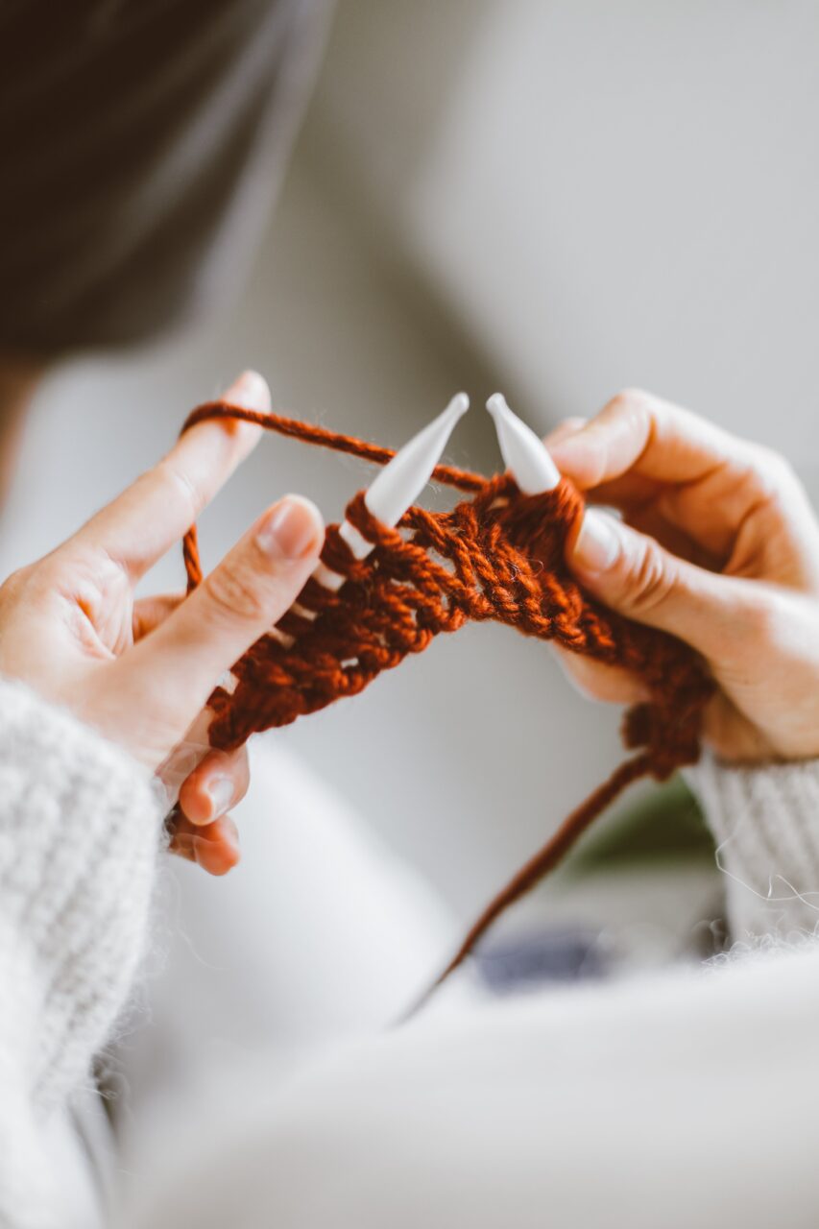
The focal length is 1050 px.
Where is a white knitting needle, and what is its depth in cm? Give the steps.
Location: (395, 491)
Edge pixels: (281, 640), (464, 392)
Span in pixels = sqrt((464 - 281)^2 + (640 - 392)^2) = 308 px
Actual span ≈ 9.5 cm
Depth = focal length * actual span / span in pixels = 1050 * 9.5 / 308 = 32.4 cm
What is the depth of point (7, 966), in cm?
28.5
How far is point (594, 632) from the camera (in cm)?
38.0
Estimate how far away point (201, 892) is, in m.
0.463
